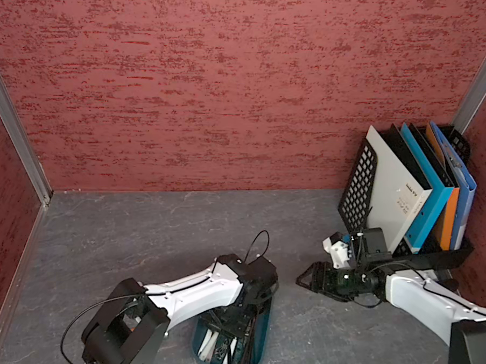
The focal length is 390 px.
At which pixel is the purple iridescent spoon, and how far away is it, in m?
(259, 305), 0.936 m
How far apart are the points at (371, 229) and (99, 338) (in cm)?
53.4
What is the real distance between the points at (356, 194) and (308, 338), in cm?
41.8
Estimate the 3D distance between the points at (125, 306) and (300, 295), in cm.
59.5
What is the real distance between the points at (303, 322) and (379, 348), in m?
0.184
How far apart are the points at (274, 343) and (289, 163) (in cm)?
54.0
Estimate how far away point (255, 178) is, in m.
1.224
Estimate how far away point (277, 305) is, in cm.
98.7
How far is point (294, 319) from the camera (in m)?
0.969
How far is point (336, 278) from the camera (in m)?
0.821
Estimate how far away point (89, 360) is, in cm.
56.0
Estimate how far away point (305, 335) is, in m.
0.936
